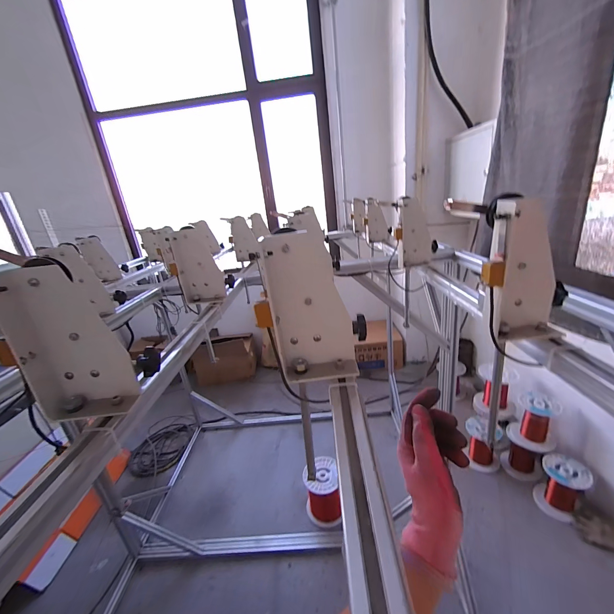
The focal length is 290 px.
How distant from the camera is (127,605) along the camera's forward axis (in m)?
1.227

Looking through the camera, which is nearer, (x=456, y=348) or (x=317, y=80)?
(x=456, y=348)

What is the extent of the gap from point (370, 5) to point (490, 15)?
81.4 centimetres

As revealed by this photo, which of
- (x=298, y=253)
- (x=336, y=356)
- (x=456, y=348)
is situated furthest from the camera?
(x=456, y=348)

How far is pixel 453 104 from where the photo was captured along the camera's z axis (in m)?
1.752

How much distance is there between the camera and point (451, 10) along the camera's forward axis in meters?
1.591

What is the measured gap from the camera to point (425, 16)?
1.642 m

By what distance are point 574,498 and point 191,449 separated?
81.79 inches

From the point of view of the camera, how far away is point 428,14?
1634mm

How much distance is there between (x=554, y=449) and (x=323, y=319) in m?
1.733

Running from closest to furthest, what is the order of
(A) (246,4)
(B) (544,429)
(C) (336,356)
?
(C) (336,356) → (B) (544,429) → (A) (246,4)

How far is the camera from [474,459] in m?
1.558

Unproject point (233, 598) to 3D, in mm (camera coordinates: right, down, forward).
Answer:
(-324, 1277, 1263)

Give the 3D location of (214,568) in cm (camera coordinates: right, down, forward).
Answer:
(-42.8, 121.7, 133.8)

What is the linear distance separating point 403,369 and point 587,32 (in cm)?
209.2

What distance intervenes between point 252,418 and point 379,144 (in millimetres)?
2242

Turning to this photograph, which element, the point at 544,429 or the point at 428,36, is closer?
the point at 544,429

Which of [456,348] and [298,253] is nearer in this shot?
[298,253]

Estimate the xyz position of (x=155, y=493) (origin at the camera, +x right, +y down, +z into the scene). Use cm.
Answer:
(-87.0, 106.8, 165.2)

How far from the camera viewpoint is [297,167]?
95.53 inches

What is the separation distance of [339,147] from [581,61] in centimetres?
165.4

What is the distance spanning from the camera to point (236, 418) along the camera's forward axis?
7.048 feet

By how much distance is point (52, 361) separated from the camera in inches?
12.52
